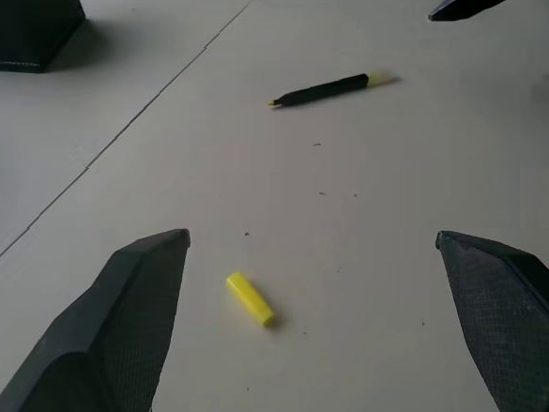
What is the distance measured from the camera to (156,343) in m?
0.076

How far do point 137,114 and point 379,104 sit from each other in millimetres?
217

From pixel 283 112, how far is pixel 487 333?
0.280m

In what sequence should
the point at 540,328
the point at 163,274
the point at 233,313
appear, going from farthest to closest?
the point at 233,313, the point at 163,274, the point at 540,328

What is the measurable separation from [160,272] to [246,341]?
0.141 meters

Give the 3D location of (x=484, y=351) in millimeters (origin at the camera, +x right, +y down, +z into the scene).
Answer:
(46, 32, 79)

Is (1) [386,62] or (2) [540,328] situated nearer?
(2) [540,328]

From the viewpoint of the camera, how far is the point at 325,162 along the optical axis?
29.0 cm

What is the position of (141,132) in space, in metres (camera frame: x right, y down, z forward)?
(-0.112, -0.062, 0.315)

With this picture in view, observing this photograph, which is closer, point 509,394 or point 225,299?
point 509,394

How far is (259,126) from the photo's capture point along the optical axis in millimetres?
320

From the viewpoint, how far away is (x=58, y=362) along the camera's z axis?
55mm

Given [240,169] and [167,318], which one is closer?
[167,318]

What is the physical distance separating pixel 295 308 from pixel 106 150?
0.200 metres

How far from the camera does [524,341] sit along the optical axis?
6.6 centimetres

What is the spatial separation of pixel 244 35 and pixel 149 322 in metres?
0.415

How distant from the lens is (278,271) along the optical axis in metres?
0.234

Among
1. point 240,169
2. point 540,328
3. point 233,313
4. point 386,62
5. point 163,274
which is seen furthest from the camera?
point 386,62

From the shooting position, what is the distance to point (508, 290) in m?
0.070

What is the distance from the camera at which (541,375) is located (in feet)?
0.201

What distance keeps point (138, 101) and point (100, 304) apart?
31.6 cm

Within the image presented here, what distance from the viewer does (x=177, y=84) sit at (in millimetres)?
361

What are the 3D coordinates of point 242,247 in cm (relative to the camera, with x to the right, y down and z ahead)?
(-2.1, 2.7, 24.4)
